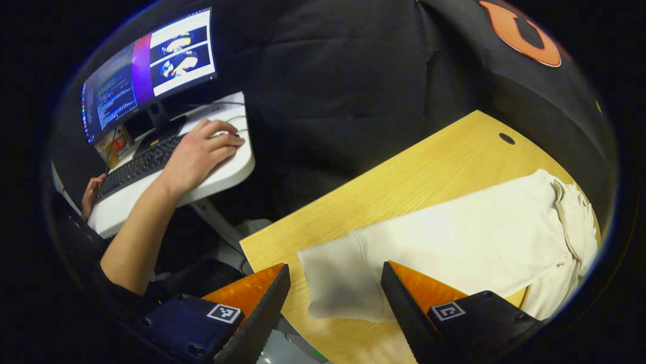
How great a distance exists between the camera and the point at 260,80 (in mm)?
554

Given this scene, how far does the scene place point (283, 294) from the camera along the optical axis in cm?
11.6

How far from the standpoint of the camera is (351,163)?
888 millimetres

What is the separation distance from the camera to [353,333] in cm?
11.4

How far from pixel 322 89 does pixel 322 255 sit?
23.98 inches

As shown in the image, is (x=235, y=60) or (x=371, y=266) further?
(x=235, y=60)

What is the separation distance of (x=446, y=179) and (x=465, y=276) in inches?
6.25

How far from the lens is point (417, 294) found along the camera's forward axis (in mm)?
82

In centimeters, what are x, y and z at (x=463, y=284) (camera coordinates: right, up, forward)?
(14.0, -11.7, 12.6)

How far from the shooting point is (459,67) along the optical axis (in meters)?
0.41

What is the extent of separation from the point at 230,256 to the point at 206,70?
38.81 inches

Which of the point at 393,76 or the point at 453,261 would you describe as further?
the point at 393,76

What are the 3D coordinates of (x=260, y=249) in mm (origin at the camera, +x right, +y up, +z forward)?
(-66, -78, 179)

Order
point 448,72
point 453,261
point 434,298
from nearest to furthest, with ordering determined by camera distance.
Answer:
1. point 434,298
2. point 453,261
3. point 448,72

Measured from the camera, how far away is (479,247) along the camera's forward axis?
15.1cm

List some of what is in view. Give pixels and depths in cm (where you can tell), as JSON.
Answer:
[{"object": "white side desk", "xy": [225, 171], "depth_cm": 26.0}, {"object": "monitor", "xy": [148, 70]}, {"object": "cuff", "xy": [339, 285], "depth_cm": 14.7}, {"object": "keyboard", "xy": [136, 165]}]

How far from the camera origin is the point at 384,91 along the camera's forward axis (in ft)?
1.91

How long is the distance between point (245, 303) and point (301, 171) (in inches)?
35.77
